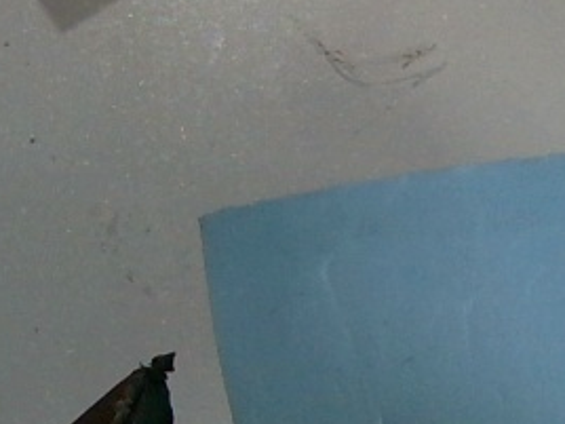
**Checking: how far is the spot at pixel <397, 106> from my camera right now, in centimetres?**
The z-distance from the camera to the spot at pixel <397, 106> is 21.7 cm.

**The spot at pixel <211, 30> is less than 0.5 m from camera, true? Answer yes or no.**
yes

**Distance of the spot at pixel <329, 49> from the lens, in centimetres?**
Looking through the camera, the spot at pixel <329, 49> is about 22.1 cm away.

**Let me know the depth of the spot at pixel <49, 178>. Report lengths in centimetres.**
From the viewpoint of this photo, the spot at pixel <49, 178> is 23.0 cm away.

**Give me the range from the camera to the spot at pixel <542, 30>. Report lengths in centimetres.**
Relative to the camera, the spot at pixel <542, 30> sits at a depth of 21.2 cm.

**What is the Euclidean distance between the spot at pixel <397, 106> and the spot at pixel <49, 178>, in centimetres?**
Measured point to point, the spot at pixel <397, 106> and the spot at pixel <49, 178> are 9.2 cm apart.

